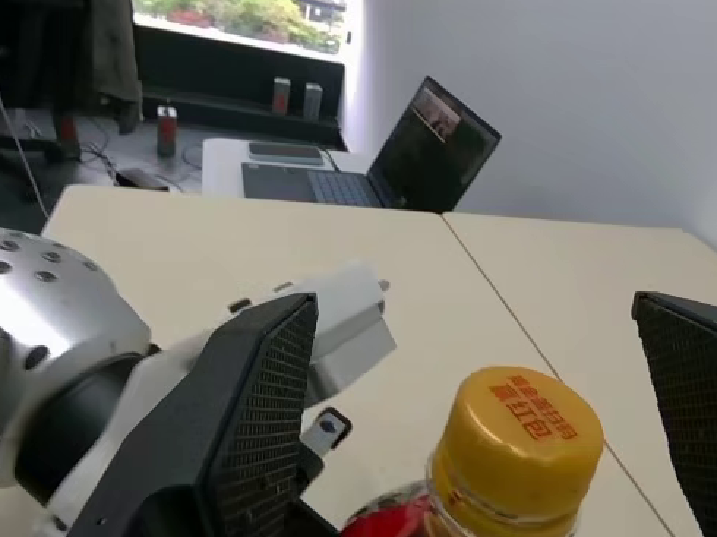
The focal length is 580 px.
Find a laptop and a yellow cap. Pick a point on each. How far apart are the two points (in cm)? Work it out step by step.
Laptop: at (458, 139), depth: about 86.5 cm
Yellow cap: at (517, 457), depth: about 9.9 cm
Offset across the image: about 21.2 cm
Depth offset = 86.5 - 9.9 = 76.6 cm
Straight-line distance = sqrt(offset across the image^2 + depth offset^2) = sqrt(21.2^2 + 76.6^2) = 79.5 cm
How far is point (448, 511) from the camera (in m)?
0.112
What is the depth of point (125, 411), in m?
0.149
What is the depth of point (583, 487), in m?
0.103
